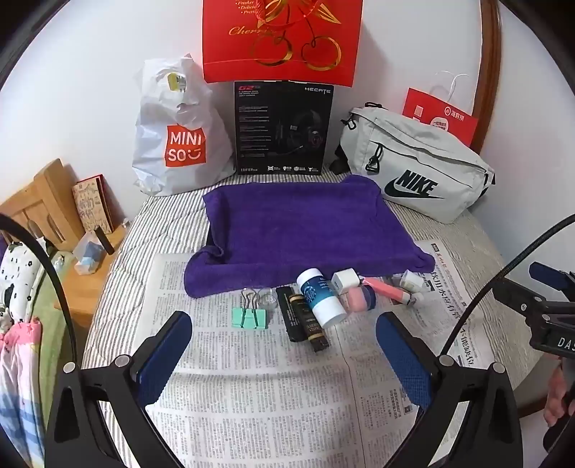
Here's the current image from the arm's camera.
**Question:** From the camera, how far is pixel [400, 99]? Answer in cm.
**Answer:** 45.2 cm

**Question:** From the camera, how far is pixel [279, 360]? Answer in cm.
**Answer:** 23.5 cm

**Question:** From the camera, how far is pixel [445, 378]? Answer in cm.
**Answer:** 5.2 cm

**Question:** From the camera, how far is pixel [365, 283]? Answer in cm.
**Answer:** 31.0 cm

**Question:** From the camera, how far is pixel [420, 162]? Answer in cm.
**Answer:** 38.9 cm

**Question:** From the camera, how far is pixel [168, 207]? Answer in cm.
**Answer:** 42.6 cm

